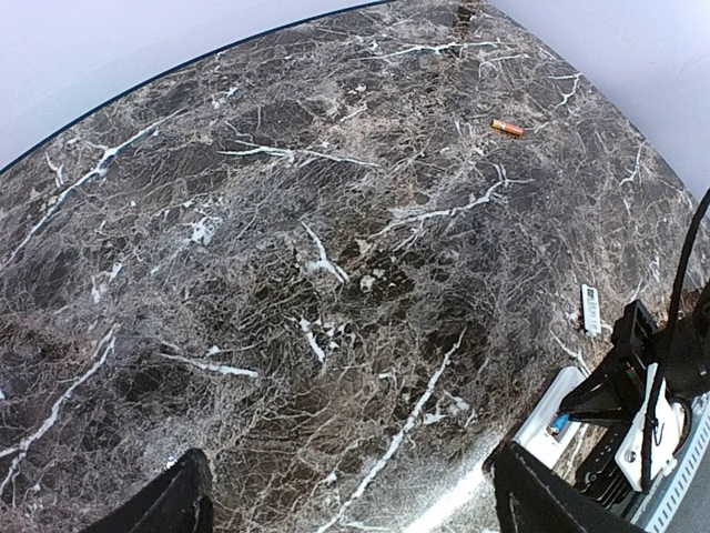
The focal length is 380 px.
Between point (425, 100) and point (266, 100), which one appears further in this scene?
point (425, 100)

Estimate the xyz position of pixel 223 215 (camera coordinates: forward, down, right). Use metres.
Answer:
(0.344, -0.049, -0.115)

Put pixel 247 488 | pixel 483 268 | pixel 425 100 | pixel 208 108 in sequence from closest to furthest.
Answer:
1. pixel 247 488
2. pixel 483 268
3. pixel 208 108
4. pixel 425 100

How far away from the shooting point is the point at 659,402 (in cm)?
16.3

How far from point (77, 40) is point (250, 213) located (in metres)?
0.313

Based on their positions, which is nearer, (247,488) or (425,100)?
(247,488)

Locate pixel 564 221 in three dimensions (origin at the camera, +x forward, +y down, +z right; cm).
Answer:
(39.9, -5.5, 25.9)

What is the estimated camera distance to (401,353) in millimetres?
314

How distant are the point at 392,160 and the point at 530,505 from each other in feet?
1.210

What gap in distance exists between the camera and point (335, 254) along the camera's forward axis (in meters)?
0.343

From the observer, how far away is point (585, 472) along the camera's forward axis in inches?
6.66

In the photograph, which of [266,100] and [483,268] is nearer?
[483,268]

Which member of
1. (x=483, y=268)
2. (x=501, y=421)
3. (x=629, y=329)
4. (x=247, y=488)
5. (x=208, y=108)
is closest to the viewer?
(x=629, y=329)

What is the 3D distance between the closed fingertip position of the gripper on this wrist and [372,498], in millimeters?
214

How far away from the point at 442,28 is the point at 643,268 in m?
0.481

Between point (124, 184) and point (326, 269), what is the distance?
0.230 m

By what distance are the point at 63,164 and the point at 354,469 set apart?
0.438 meters

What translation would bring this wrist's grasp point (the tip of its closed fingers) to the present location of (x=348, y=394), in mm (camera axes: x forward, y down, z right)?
(203, 48, 0)

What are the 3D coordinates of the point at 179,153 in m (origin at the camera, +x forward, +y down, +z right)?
(0.366, -0.121, -0.177)

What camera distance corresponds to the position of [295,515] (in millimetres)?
251

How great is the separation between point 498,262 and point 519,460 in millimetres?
310

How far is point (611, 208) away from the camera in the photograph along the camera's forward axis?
1.388ft

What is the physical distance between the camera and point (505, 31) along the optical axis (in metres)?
0.569

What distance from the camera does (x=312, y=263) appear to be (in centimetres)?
33.7

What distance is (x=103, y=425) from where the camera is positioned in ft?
0.836

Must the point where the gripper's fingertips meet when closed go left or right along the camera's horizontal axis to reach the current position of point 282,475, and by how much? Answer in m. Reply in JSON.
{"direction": "left", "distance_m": 0.052}

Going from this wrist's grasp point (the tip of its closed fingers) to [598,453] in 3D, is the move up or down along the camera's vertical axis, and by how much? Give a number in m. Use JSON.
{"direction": "down", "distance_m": 0.056}
